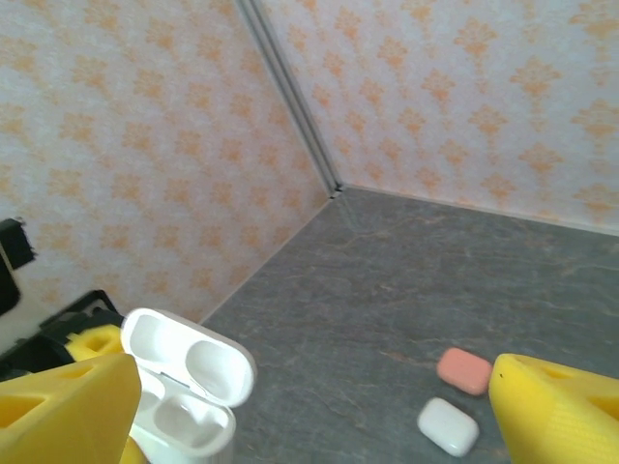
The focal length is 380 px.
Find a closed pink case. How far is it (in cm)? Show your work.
Pixel: (463, 371)
Edge pixels: (457, 388), (472, 354)
Size in pixels = √((472 − 457)² + (388 − 354)²) = 37 px
Real size ≈ 4.3 cm
Distance = focal length × real size ÷ size in pixels = 380 × 4.3 ÷ 37 = 44.2 cm
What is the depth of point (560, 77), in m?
0.47
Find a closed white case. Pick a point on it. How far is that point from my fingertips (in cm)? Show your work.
Where the fingertips would meet: at (314, 370), depth ≈ 9.3 cm
Closed white case: at (447, 426), depth ≈ 40.6 cm
Ahead = object depth − fingertip depth = 40.6 − 9.3 = 31.3 cm
Right of the fingertips ≈ 14.5 cm
Down from the fingertips ≈ 17.9 cm
Straight-line distance = √(ahead² + right² + down²) = √(31.3² + 14.5² + 17.9²) = 38.9 cm
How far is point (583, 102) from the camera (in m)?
0.47
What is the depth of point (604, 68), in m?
0.43
